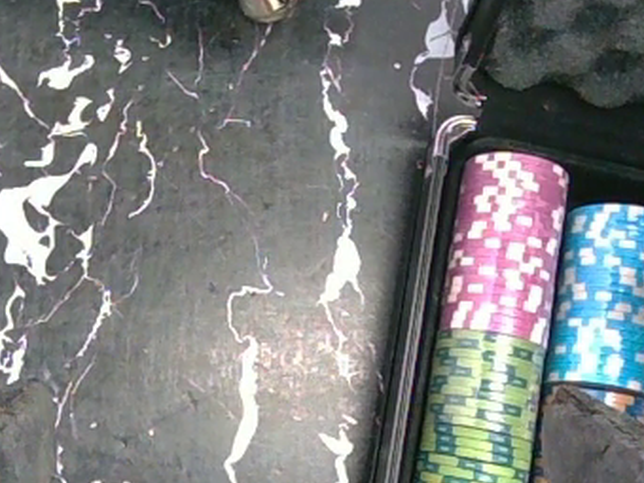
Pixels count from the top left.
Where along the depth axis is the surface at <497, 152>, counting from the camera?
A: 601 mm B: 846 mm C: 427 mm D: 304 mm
D
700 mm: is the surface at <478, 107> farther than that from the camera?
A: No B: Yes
A
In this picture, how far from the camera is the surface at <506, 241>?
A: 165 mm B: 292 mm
B
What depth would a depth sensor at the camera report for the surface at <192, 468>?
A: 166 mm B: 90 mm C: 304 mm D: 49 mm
C
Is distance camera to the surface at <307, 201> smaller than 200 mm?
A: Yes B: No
B
